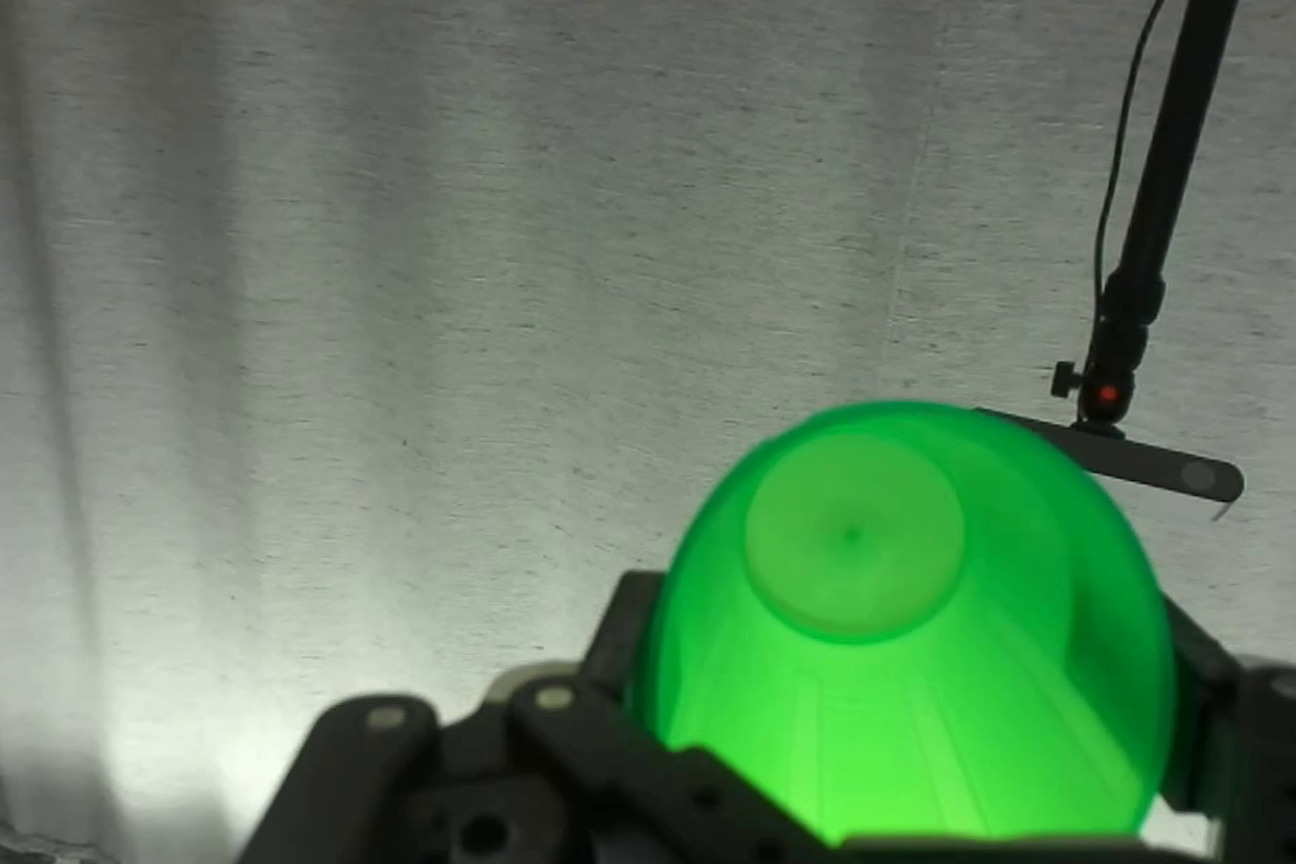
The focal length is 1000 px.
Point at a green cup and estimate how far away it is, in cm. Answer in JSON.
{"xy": [905, 654], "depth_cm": 16.0}
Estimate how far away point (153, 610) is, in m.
1.223
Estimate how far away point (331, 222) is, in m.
1.038
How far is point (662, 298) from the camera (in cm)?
97.0
